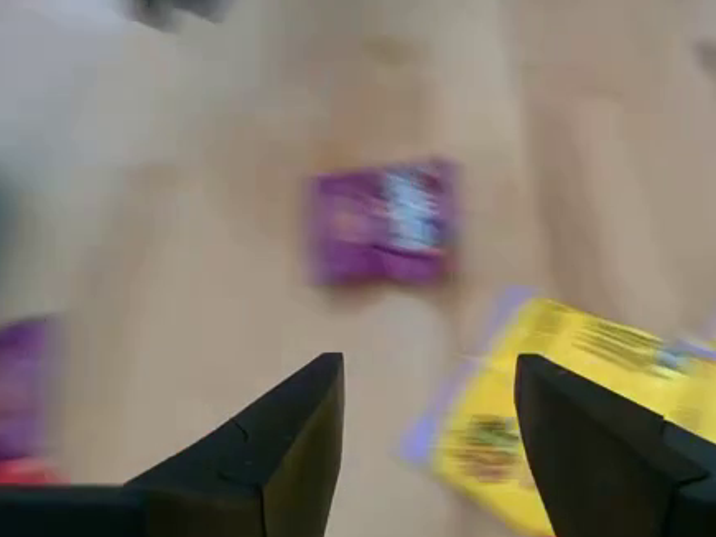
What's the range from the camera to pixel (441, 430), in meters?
That's 0.200 m.

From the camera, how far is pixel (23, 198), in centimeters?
Estimated at 33.6 cm.

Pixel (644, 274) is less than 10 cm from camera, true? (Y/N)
N.

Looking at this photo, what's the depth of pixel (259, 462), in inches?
I'd estimate 2.4 in.

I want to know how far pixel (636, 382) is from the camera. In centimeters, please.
Maybe 17.7 cm.

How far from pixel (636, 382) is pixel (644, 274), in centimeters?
Looks like 5.8 cm.

